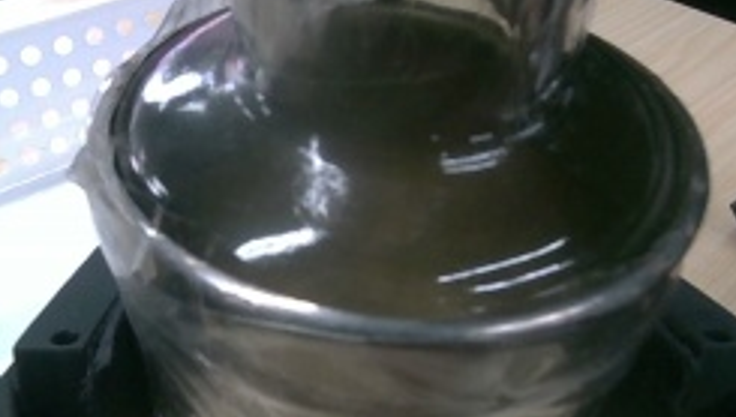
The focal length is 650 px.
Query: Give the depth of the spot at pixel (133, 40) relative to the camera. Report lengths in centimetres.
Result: Approximately 28cm.
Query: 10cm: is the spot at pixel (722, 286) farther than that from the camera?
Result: Yes.
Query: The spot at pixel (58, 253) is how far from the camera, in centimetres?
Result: Approximately 26cm.
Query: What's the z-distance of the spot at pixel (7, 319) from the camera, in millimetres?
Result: Approximately 231mm.
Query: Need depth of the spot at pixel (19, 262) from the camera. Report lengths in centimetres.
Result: Approximately 25cm.
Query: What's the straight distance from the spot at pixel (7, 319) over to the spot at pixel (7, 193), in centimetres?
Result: Approximately 7cm.
